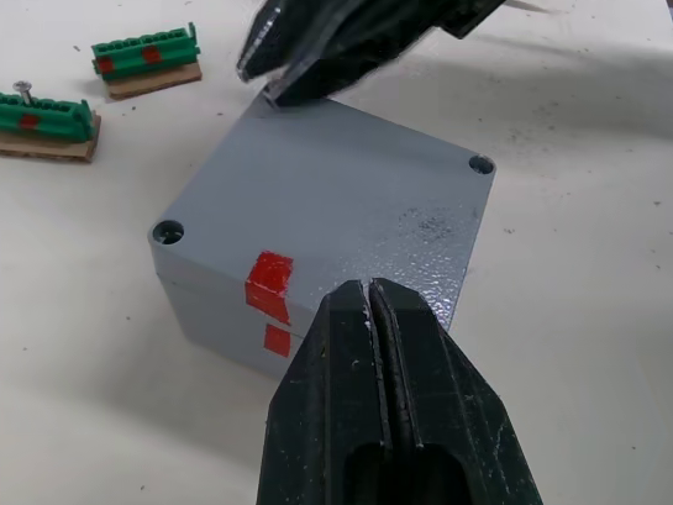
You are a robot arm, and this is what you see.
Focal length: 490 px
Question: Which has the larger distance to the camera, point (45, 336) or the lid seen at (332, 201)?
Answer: That would be point (45, 336).

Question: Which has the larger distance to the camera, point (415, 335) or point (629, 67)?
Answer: That would be point (629, 67).

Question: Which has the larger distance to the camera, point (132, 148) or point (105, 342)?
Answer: That would be point (132, 148).

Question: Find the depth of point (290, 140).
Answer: The depth is 140 mm.

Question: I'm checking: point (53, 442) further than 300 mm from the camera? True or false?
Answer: false

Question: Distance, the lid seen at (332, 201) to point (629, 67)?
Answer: Around 254 mm.

